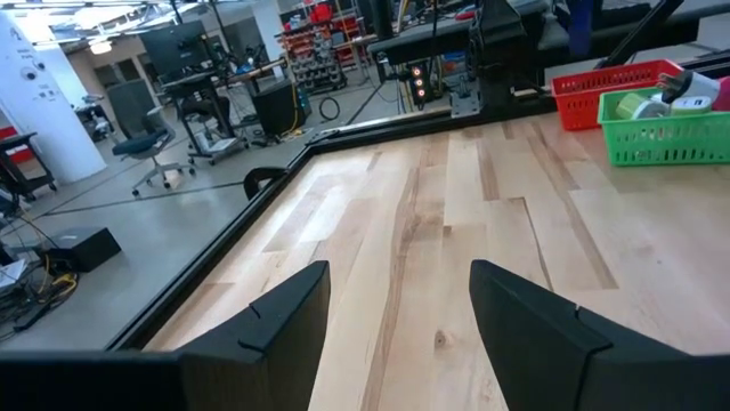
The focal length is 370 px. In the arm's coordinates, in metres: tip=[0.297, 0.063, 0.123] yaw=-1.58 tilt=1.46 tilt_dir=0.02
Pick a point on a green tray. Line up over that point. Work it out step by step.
Green tray: at (688, 138)
Spot straight below the gripper: below the picture
Gap right in the picture ≈ 0.290 m
Gap up in the picture ≈ 0.268 m
Picture right, in the arm's axes = (cos(yaw), sin(yaw)) = (cos(-1.58), sin(-1.58)) = (-0.009, -1.000)
Picture up, in the arm's axes = (-sin(yaw), cos(yaw)) = (1.000, -0.009)
Move = gap right × picture right + gap up × picture up = 0.290 × (-0.009, -1.000) + 0.268 × (1.000, -0.009) = (0.265, -0.292) m
New position = tip + move = (0.297, 0.063) + (0.265, -0.292) = (0.562, -0.229) m
Distance to move = √(0.265² + (-0.292)²) = 0.394 m
Lined up before moving (within 0.02 m)? 0.394 ≥ 0.02, so no
